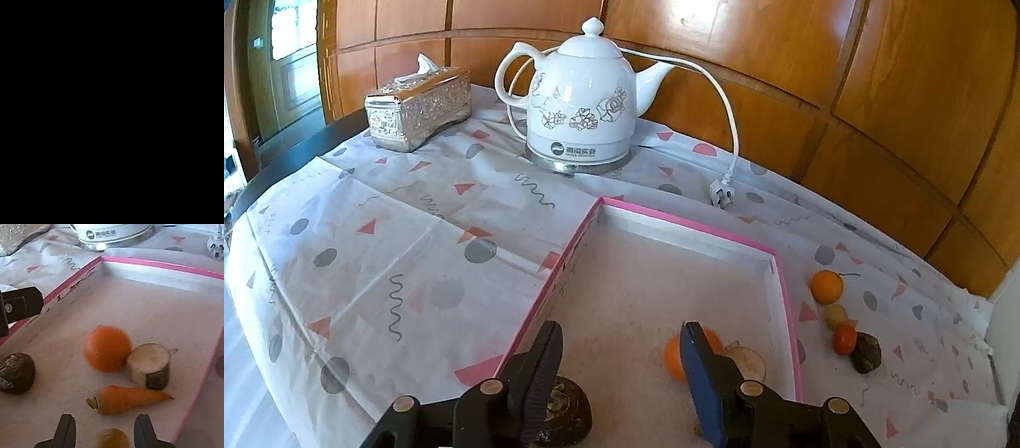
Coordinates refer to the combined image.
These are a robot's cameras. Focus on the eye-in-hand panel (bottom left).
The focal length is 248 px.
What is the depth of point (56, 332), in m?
0.263
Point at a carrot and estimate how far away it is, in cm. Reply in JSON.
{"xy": [134, 398], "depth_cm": 17.5}
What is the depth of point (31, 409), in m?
0.199
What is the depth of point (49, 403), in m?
0.201
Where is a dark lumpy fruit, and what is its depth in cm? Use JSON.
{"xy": [14, 373], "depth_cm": 20.3}
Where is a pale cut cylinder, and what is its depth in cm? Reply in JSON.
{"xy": [150, 365], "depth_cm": 17.6}
